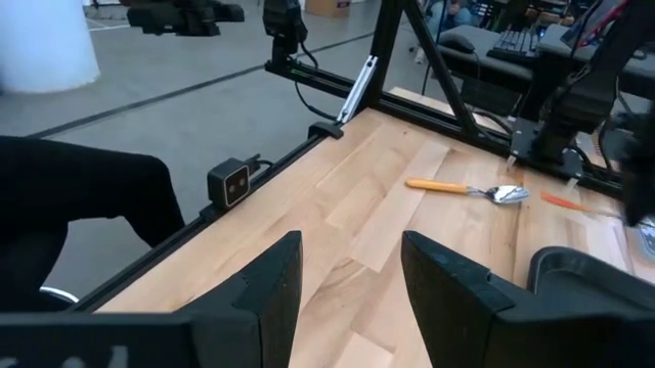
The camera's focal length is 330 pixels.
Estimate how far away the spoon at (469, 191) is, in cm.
54.3
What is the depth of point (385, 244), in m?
0.41
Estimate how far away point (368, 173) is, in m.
0.53
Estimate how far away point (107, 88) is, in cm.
244.3
